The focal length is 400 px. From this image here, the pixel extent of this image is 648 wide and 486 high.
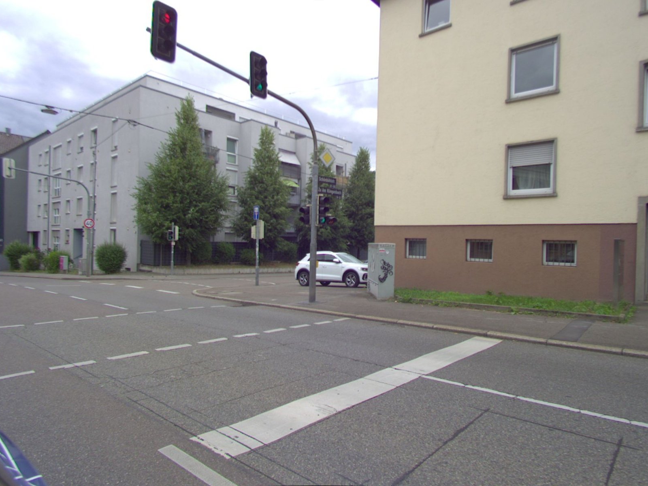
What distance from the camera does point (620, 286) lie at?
1057 centimetres

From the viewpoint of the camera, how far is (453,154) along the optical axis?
1355 cm

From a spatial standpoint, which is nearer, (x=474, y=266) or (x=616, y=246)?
(x=616, y=246)

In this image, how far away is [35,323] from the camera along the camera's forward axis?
339 inches

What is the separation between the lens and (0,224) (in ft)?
150

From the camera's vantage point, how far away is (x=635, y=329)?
24.3 feet

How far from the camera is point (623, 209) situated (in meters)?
10.5

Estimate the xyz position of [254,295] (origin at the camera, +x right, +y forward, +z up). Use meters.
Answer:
(-2.42, 14.14, -1.77)

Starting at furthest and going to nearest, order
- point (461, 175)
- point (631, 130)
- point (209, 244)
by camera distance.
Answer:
point (209, 244)
point (461, 175)
point (631, 130)

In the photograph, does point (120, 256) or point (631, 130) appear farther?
point (120, 256)

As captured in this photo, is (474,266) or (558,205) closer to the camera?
(558,205)

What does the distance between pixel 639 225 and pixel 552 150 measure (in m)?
2.90

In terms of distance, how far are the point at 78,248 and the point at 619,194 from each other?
4051cm

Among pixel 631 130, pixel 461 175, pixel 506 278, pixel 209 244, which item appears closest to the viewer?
pixel 631 130

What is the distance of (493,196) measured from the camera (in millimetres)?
12666

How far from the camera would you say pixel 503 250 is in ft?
41.0

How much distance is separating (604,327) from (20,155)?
190 ft

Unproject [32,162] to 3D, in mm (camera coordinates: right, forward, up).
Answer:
(-34142, 47009, 9156)

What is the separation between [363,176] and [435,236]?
92.5 ft

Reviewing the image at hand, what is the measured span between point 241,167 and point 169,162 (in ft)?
24.8

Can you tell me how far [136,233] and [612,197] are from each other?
27145 mm

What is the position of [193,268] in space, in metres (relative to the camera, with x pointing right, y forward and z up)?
(-9.12, 28.17, -1.73)

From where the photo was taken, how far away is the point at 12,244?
137ft
